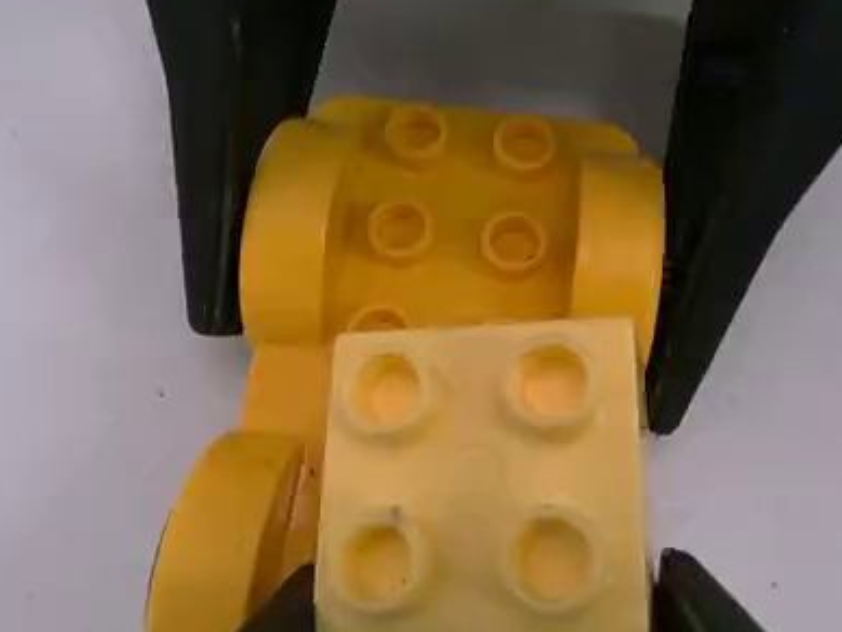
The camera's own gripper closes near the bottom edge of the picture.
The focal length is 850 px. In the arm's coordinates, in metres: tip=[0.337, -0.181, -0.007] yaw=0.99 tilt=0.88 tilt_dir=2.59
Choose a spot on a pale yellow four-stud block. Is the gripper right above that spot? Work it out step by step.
Pale yellow four-stud block: at (481, 470)
Going straight down, the gripper lands at: (494, 602)
Error right in the picture ≈ 0.000 m
Error up in the picture ≈ 0.011 m
Picture right, in the arm's axes = (cos(yaw), sin(yaw)) = (cos(0.99), sin(0.99)) = (0.549, 0.836)
Picture up, in the arm's axes = (-sin(yaw), cos(yaw)) = (-0.836, 0.549)
Move = error right × picture right + error up × picture up = 0.000 × (0.549, 0.836) + 0.011 × (-0.836, 0.549) = (-0.009, 0.006) m
New position = tip + move = (0.337, -0.181) + (-0.009, 0.006) = (0.328, -0.175) m
Distance to move = √((-0.009)² + 0.006²) = 0.011 m
Lined up (within 0.02 m)? 0.011 < 0.02, so yes
